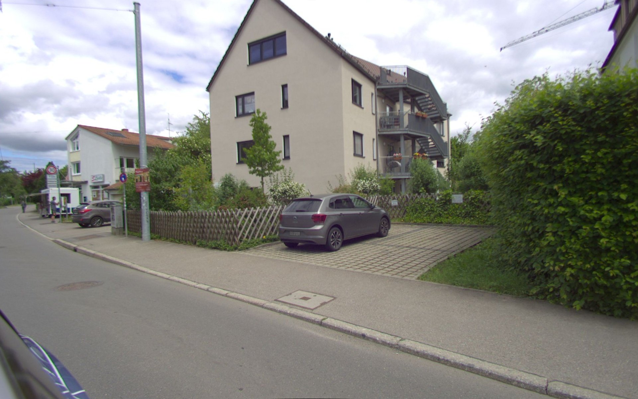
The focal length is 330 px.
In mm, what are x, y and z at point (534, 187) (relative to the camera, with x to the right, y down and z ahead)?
(2950, -141, 4436)

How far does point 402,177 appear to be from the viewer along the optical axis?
2107 cm

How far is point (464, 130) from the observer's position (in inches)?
1452

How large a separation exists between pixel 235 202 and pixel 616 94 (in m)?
9.14

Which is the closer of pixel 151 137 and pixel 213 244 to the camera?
pixel 213 244

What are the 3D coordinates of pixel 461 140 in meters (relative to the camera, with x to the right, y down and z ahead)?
(16.30, -6.26, 36.61)

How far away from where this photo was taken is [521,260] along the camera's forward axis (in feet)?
17.1

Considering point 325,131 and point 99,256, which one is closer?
point 99,256

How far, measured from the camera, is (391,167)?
71.3 feet

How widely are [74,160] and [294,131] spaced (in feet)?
114

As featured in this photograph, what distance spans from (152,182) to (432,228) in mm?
10887

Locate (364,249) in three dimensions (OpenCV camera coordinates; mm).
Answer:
(1279, 1243, 8353)

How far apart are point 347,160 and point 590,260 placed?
44.9 ft

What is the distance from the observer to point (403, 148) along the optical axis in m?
25.5

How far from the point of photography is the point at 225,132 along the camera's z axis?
2080 centimetres

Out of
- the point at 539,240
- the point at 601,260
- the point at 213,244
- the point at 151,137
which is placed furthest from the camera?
the point at 151,137

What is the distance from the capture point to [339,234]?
28.0 ft

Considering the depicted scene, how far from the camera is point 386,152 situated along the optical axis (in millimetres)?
22757

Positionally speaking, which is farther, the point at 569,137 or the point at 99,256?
the point at 99,256

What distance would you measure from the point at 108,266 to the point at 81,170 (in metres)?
37.2

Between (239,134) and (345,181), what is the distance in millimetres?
7589

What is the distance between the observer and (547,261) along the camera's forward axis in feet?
14.7

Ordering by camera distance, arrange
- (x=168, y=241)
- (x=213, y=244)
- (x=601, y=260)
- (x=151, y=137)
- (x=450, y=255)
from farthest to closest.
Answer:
(x=151, y=137) → (x=168, y=241) → (x=213, y=244) → (x=450, y=255) → (x=601, y=260)
